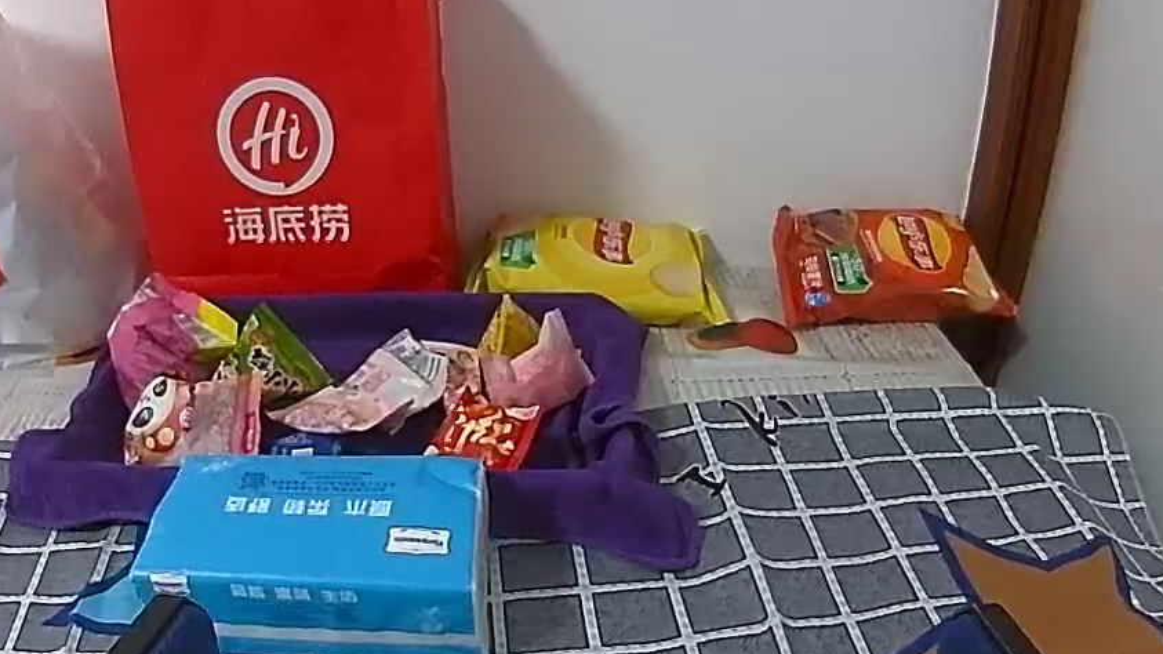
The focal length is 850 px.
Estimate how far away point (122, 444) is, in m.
0.464
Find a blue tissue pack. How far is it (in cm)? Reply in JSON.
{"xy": [322, 556], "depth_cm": 33.7}
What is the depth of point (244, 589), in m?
0.329
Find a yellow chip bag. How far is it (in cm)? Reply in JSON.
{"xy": [604, 262], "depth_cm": 62.2}
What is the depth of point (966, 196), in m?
0.708
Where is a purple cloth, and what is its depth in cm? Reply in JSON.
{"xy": [66, 480], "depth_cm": 40.3}
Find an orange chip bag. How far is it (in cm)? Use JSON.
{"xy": [887, 262], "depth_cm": 63.8}
